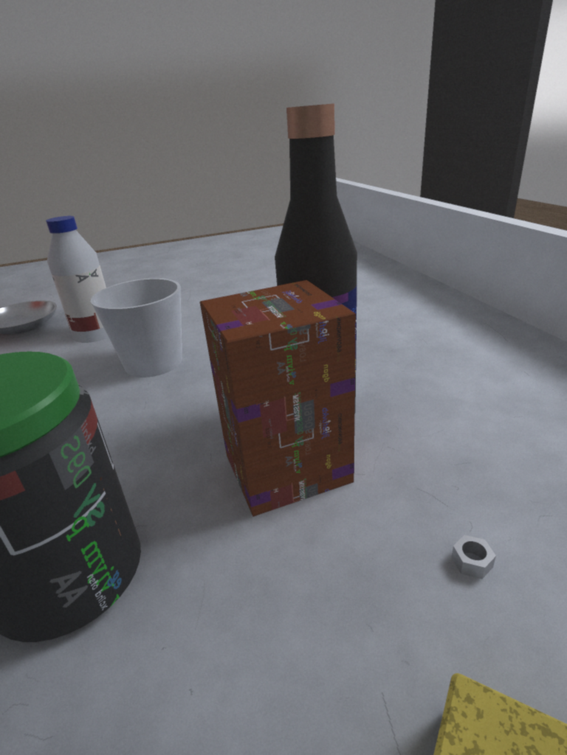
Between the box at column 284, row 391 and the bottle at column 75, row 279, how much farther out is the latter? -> 260 millimeters
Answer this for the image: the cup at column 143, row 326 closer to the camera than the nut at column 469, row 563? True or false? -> false
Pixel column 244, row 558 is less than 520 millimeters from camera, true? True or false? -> true
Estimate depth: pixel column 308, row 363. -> 257 millimeters
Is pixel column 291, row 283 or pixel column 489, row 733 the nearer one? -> pixel column 489, row 733
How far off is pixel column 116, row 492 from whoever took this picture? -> 241 millimeters
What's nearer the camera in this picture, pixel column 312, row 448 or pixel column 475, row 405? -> pixel column 312, row 448
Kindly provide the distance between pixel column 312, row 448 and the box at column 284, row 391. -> 51 millimeters
